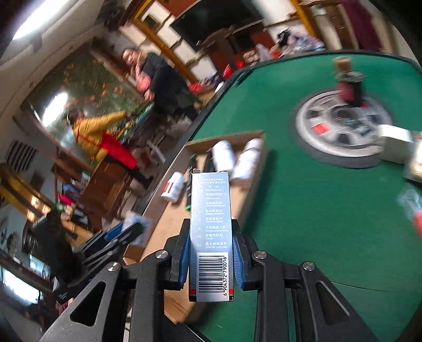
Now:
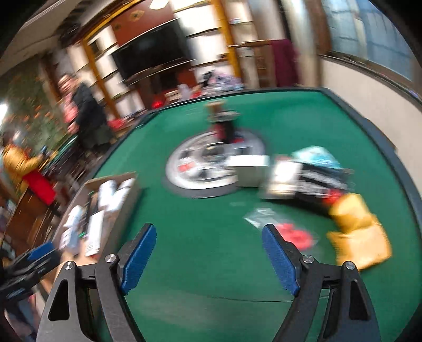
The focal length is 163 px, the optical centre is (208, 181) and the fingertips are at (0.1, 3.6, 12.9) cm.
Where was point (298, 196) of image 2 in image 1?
out of view
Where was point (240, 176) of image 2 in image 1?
[387, 148]
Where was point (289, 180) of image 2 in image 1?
out of view
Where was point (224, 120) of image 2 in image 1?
[353, 81]
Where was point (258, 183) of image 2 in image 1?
[403, 160]
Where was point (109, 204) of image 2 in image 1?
[233, 169]
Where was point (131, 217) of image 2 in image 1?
[260, 186]
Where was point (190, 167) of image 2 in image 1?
[325, 129]
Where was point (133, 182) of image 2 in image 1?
[262, 144]
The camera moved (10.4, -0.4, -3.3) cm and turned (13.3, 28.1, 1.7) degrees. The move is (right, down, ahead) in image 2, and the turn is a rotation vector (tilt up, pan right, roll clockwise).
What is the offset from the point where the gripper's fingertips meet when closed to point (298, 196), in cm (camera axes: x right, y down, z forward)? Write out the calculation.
Same point in image 1: out of view, so can't triangulate
Depth by eye ≈ 18.1 cm
Right of the camera ≈ 11.3 cm
Down from the camera ≈ 1.9 cm
From the fingertips = (right, down, depth) - fingertips = (11.3, 1.9, 18.1) - (0.1, 3.6, 12.9) = (11.2, -1.7, 5.2) cm
Would the fingertips close on that exact spot? no
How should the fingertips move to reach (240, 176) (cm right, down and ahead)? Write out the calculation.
Same point in image 1: (387, 148)
Lens distortion: too large to triangulate
Depth by eye ≈ 23.8 cm
Right of the camera = (x - centre x) × depth / focal length = (240 - 208) × 23.8 / 163 = 4.7 cm
Down from the camera = (y - centre y) × depth / focal length = (176 - 181) × 23.8 / 163 = -0.7 cm
From the fingertips = (right, down, depth) - fingertips = (4.7, -0.7, 23.8) - (0.1, 3.6, 12.9) = (4.6, -4.3, 10.9) cm
Would the fingertips close on that exact spot? no
